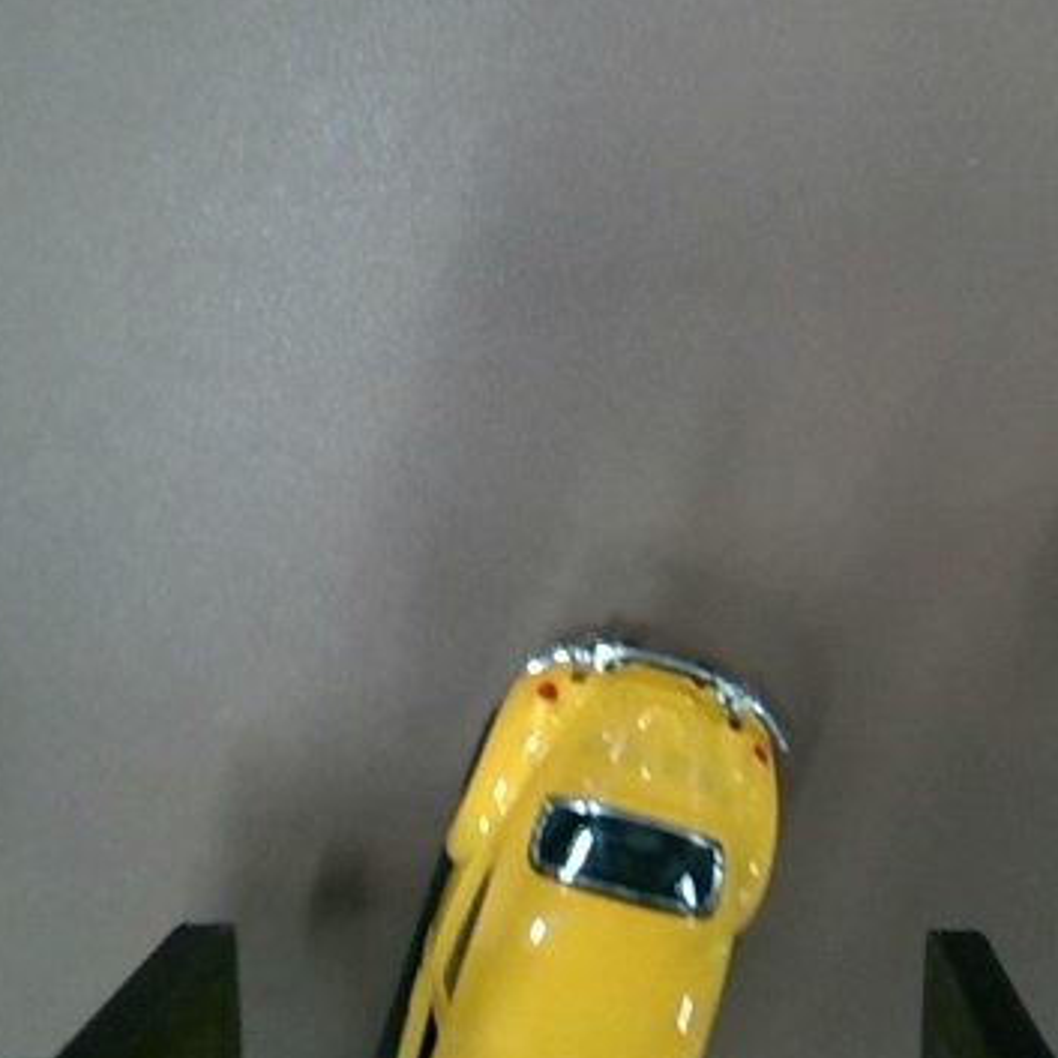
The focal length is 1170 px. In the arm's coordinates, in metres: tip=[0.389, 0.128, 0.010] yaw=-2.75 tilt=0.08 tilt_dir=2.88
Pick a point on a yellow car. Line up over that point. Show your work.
Yellow car: at (579, 987)
Going straight down, the gripper lands at: (586, 955)
Offset right in the image ≈ -0.001 m
Offset up in the image ≈ 0.012 m (measured in the arm's xy plane; from this camera angle, the point appears below the landing spot)
Image right, in the arm's axes = (cos(yaw), sin(yaw)) = (cos(-2.75), sin(-2.75)) = (-0.924, -0.382)
Image up, in the arm's axes = (-sin(yaw), cos(yaw)) = (0.382, -0.924)
Move = offset right × image right + offset up × image up = -0.001 × (-0.924, -0.382) + 0.012 × (0.382, -0.924) = (0.006, -0.011) m
New position = tip + move = (0.389, 0.128) + (0.006, -0.011) = (0.395, 0.117) m
Length of the move = √(0.006² + (-0.011)²) = 0.013 m
Lined up already (within 0.02 m)? 0.013 < 0.02, so yes
